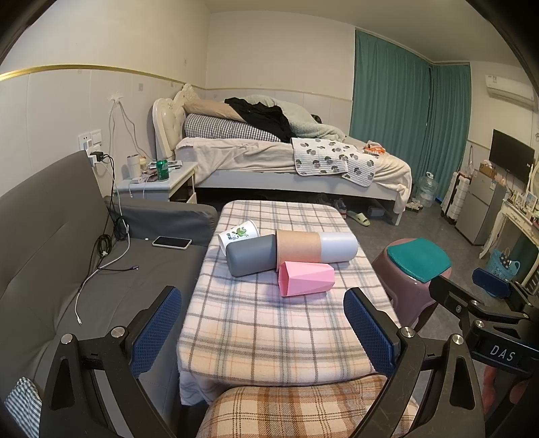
Suppose the grey cup at (251,255) is pushed on its left side, camera view. Does it slide toward the white cup at (338,246)? Answer: Yes
In the camera's view, which way would the grey cup at (251,255) need to slide to line up with the white cup at (338,246): left or right? Answer: Right
